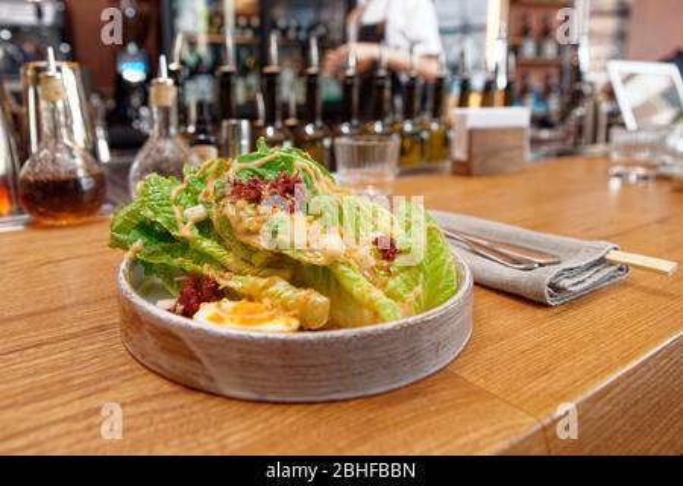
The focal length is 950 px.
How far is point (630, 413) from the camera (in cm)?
62.3
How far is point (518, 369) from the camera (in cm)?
62.5
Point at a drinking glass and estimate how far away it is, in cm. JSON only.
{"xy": [368, 163], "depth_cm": 106.0}
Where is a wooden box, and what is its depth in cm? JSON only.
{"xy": [494, 151], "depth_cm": 125.7}
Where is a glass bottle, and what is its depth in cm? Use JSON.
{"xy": [59, 163], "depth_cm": 90.5}
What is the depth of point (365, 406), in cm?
58.3
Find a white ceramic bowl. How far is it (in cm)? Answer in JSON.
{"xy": [292, 351], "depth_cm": 57.3}
